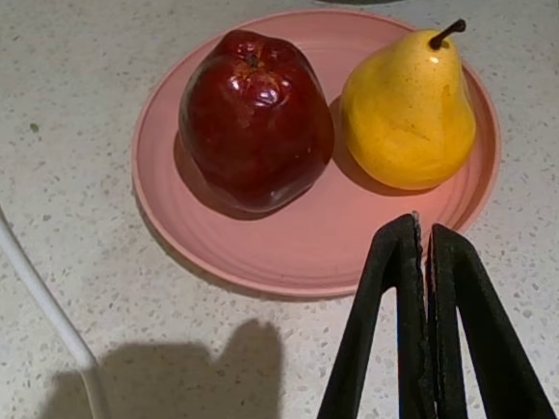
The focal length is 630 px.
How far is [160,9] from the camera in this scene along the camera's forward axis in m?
0.47

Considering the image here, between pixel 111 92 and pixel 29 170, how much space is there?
0.238 ft

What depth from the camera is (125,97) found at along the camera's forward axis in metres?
0.42

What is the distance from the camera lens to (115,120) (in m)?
0.41

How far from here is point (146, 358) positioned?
31.4cm

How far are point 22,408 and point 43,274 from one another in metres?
0.07

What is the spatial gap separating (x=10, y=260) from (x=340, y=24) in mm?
241

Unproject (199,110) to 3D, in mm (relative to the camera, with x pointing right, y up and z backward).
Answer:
(-35, 45, -301)

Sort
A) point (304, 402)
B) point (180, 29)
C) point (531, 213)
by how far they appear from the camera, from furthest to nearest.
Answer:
1. point (180, 29)
2. point (531, 213)
3. point (304, 402)

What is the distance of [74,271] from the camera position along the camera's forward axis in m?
0.35

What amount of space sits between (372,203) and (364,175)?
20mm

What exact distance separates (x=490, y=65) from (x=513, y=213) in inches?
4.65

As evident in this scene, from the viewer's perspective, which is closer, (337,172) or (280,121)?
(280,121)

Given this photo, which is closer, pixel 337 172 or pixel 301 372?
pixel 301 372

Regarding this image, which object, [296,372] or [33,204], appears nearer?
[296,372]

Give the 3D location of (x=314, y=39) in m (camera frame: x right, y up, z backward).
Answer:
(0.024, 0.108, -0.415)

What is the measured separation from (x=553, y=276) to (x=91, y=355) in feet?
0.79

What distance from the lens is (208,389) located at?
0.989ft

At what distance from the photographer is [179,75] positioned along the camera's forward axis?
1.304 ft

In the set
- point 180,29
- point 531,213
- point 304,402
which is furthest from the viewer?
point 180,29

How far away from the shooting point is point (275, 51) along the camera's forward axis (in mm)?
300

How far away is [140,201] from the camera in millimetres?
340

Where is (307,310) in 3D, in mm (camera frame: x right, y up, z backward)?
(15, -52, -319)
